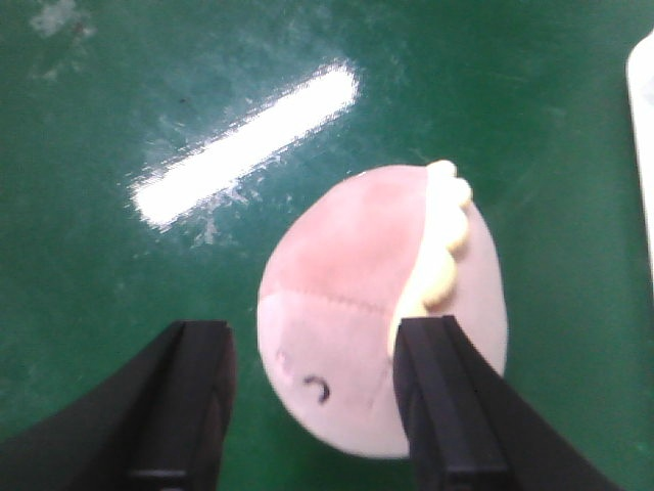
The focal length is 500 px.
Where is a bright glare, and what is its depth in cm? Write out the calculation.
Pixel: (246, 143)
Edge pixels: (139, 211), (356, 78)
Apparent span = √((356 − 139)² + (211 − 78)²) = 255 px
Physical span ≈ 12.0 cm
Distance from the camera = focal length × physical span ÷ apparent span = 500 × 12.0 ÷ 255 = 23.5 cm
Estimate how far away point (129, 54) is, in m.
0.253
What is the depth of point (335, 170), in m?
0.231
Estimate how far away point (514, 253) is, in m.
0.217
